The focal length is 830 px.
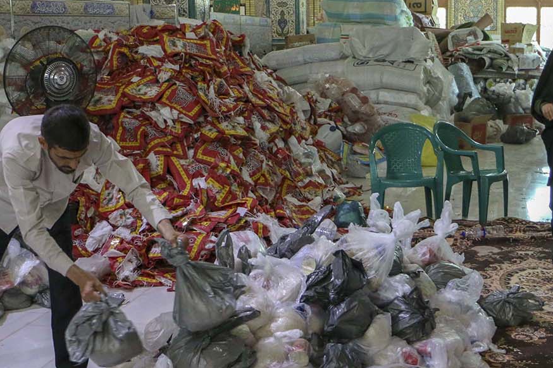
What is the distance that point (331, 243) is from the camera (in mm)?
3709

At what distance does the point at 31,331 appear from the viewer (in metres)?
4.16

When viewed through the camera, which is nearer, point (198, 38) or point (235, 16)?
point (198, 38)

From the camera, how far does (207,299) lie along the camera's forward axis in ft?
9.36

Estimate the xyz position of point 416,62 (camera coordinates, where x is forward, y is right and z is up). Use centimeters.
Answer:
(1035, 175, 151)

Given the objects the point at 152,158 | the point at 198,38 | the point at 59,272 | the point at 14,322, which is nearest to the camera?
the point at 59,272

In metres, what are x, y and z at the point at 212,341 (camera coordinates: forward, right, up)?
(2.90, -0.23, -0.55)

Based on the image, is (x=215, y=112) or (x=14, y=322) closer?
(x=14, y=322)

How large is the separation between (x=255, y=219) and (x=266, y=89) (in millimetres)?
2291

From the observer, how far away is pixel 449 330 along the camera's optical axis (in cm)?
350

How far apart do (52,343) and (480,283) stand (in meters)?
2.05

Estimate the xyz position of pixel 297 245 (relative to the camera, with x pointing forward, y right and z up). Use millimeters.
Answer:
(3884, 100, -287)

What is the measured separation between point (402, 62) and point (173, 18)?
2924 mm

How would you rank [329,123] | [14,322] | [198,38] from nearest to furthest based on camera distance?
[14,322] → [198,38] → [329,123]

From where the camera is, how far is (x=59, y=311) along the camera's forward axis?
11.0ft

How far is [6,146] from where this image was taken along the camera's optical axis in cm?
299

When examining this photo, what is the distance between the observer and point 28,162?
9.63ft

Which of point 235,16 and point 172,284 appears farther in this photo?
point 235,16

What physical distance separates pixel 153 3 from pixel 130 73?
3489 millimetres

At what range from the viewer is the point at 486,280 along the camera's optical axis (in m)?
4.78

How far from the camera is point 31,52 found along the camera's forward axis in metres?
5.05

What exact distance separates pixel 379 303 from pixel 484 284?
144cm

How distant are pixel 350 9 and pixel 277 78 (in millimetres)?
3488
